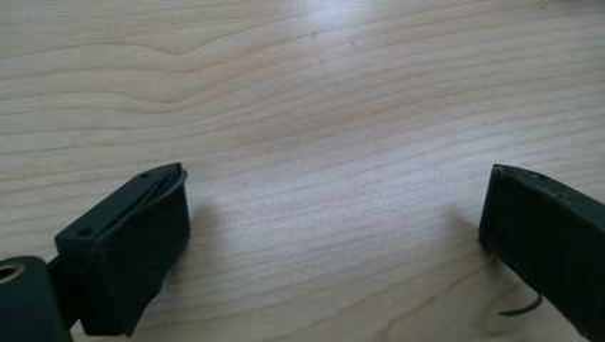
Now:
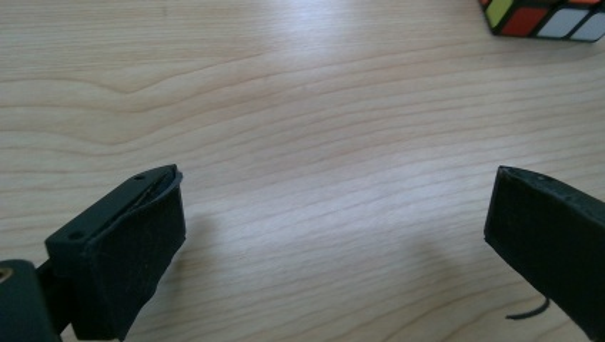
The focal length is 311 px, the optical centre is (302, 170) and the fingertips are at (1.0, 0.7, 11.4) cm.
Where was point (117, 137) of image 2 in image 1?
[172, 96]
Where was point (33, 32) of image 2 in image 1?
[88, 1]
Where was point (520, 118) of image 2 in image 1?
[588, 68]
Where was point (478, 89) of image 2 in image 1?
[539, 39]
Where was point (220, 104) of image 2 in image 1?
[269, 62]
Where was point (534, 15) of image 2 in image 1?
out of view
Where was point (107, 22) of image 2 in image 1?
out of view
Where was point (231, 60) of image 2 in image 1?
[278, 20]
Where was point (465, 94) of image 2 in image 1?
[525, 46]
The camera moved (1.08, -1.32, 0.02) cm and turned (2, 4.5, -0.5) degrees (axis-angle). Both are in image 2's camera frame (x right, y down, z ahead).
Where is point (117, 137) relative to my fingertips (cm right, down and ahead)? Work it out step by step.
Match in image 1: (172, 96)
Lens distortion: small
Corrected for the turn = (172, 96) rotated by (-2, -4.5, 0.5) degrees = (144, 104)
Shift in y = 104 - 137 = -33 px
Pixels from centre = 104 - 170 = -66 px
Depth = (focal length · move down - pixels from centre · move ahead) / shift = (311 · (-1.32) - (-66) · 0.02) / (-33) = (-410.52 - (-1.32)) / (-33) = -409.2 / (-33) = 12.4 cm
Right of the camera = (x - centre x) · depth / focal length = (117 - 302) · 12.4 / 311 = -7.4 cm
Down from the camera = (y - centre y) · depth / focal length = (137 - 170) · 12.4 / 311 = -1.3 cm
From the fingertips = (right, down, depth) - fingertips = (-7.4, -1.3, 12.4) - (1.0, 0.7, 11.4) = (-8.4, -2.0, 1.0) cm
Would closing now pinch that exact spot? no
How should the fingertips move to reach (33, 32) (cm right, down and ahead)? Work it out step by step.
Match in image 1: (88, 1)
Lens distortion: small
Corrected for the turn = (88, 1) rotated by (-2, -4.5, 0.5) degrees = (56, 3)
Shift in y = 3 - 32 = -29 px
Pixels from centre = 3 - 170 = -167 px
Depth = (focal length · move down - pixels from centre · move ahead) / shift = (311 · (-1.32) - (-167) · 0.02) / (-29) = (-410.52 - (-3.34)) / (-29) = -407.18 / (-29) = 14.0 cm
Right of the camera ≈ -12.2 cm
Down from the camera ≈ -6.4 cm
From the fingertips = (right, down, depth) - fingertips = (-12.2, -6.4, 14.0) - (1.0, 0.7, 11.4) = (-13.2, -7.1, 2.6) cm
Would closing now pinch that exact spot? no
